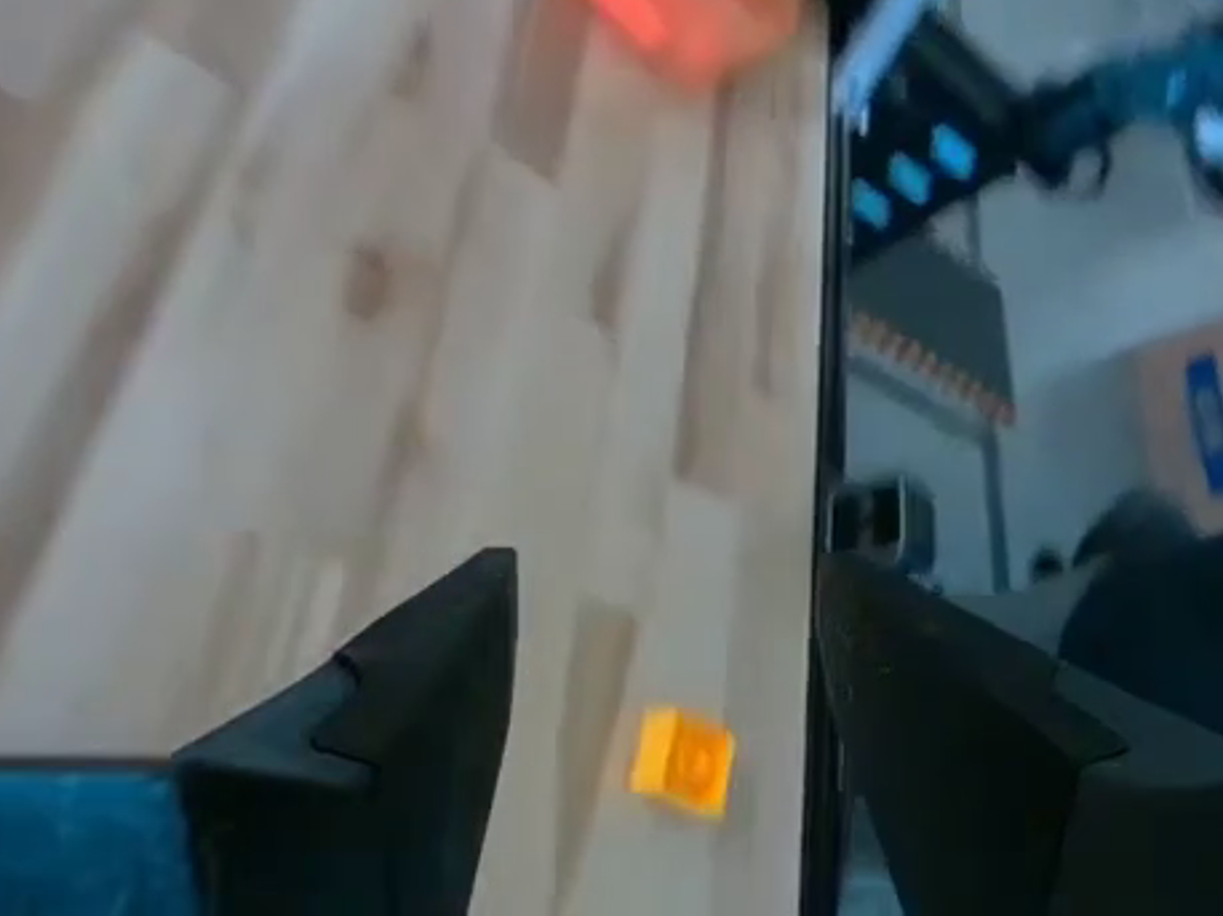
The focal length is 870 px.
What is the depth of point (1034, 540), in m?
2.339
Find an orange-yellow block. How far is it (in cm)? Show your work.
Position in the image: (684, 757)
Edges: (639, 749), (730, 772)
Span in the image = √((730 - 639)² + (772 - 749)²) = 94 px
True span ≈ 3.7 cm
Depth = focal length · true span / span in the image = 870 · 3.7 / 94 = 34.2 cm
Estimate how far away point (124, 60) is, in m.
0.307
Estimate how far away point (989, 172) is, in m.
0.729
